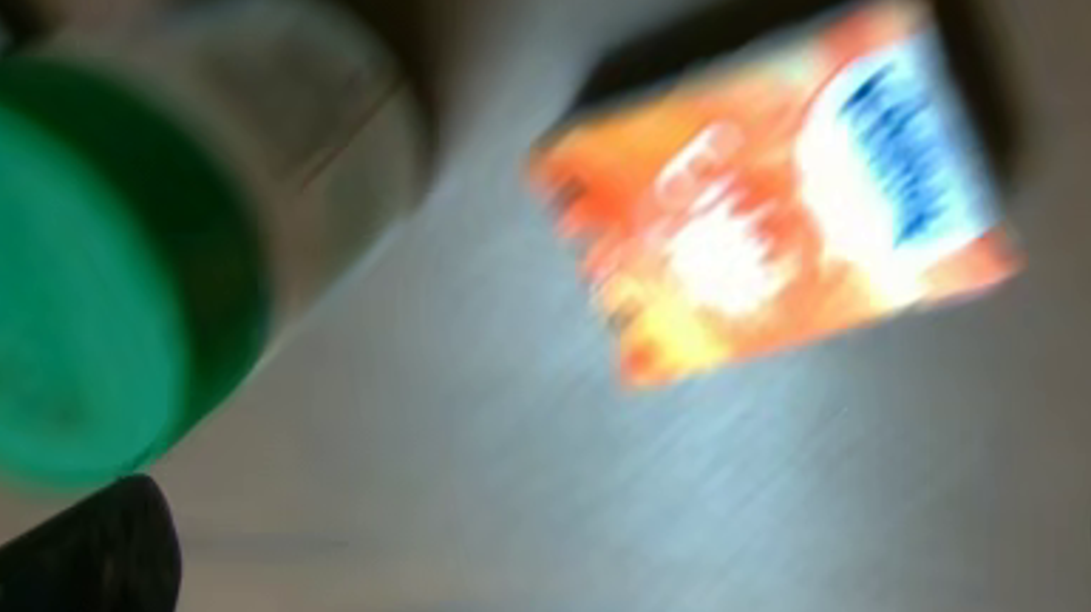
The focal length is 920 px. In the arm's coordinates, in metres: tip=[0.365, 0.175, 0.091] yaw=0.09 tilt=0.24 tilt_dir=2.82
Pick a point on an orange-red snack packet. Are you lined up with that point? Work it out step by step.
Orange-red snack packet: pixel (775, 199)
Going straight down, the gripper lands at: (707, 257)
Gap right in the image ≈ 0.011 m
Gap up in the image ≈ 0.012 m
Image right, in the arm's axes = (cos(yaw), sin(yaw)) = (cos(0.09), sin(0.09)) = (0.996, 0.090)
Image up, in the arm's axes = (-sin(yaw), cos(yaw)) = (-0.090, 0.996)
Move = gap right × image right + gap up × image up = 0.011 × (0.996, 0.090) + 0.012 × (-0.090, 0.996) = (0.010, 0.013) m
Target = tip + move = (0.365, 0.175) + (0.010, 0.013) = (0.375, 0.188) m
Distance to move = √(0.010² + 0.013²) = 0.016 m
Lined up (within 0.02 m)? 0.016 < 0.02, so yes
